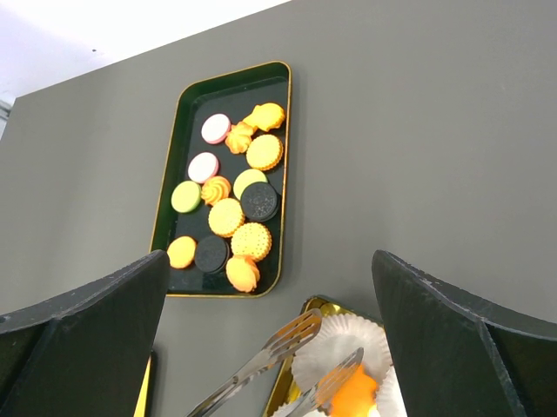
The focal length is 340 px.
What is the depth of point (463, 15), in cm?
39.5
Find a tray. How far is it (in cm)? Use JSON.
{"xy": [232, 95], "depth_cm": 49.8}
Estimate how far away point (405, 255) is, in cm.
33.1
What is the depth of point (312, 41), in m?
0.47
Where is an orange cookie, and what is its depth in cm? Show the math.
Position in the image: (242, 273)
Edge pixels: (234, 256), (251, 290)
Apparent size = √((251 − 234)² + (290 − 256)²) = 38 px
Real size ≈ 4.0 cm
Distance = focal length × real size / apparent size = 340 × 4.0 / 38 = 35.8 cm
